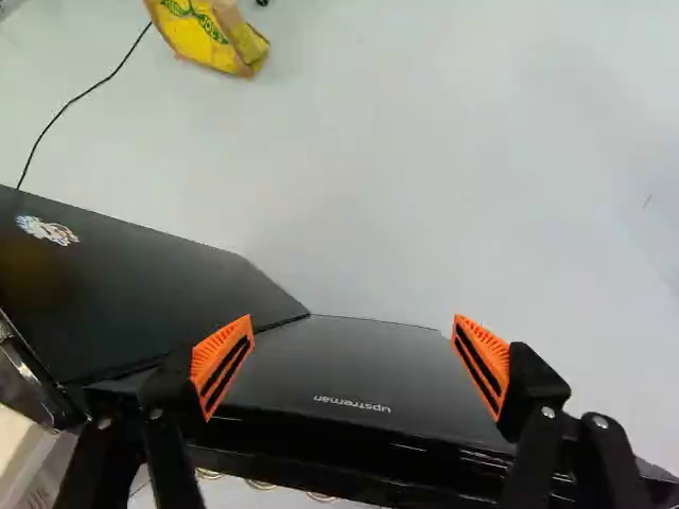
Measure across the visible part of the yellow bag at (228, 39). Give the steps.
Actual span ≈ 46.4 cm
Endpoints: (163, 39), (265, 39)
Span in the image = 265 - 163 = 102 px
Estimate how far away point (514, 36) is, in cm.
103.0
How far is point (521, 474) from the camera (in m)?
0.083
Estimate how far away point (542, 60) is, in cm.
100.6
